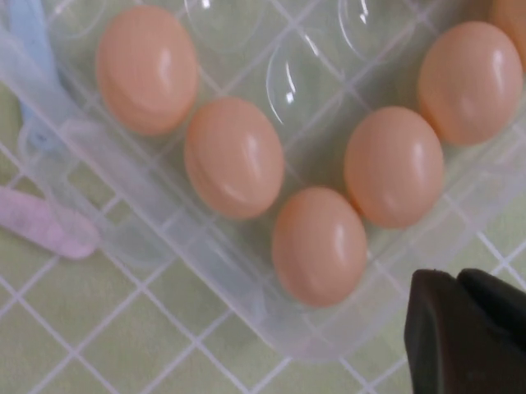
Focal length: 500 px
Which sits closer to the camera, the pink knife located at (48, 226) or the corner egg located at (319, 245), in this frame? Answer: The corner egg.
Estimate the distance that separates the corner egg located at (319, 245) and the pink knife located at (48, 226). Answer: 14.9 centimetres.
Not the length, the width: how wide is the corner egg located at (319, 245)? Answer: 4.4 centimetres.
